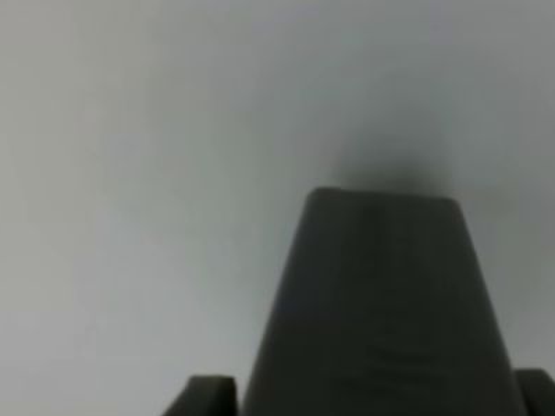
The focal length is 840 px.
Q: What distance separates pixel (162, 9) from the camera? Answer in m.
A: 0.179 metres
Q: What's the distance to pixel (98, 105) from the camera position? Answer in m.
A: 0.186 metres
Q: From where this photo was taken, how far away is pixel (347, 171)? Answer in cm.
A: 18.7 centimetres
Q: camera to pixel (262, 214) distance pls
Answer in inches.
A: 7.6 inches
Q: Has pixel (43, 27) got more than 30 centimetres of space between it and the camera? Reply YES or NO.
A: NO
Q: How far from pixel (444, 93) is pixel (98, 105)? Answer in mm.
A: 75 millimetres
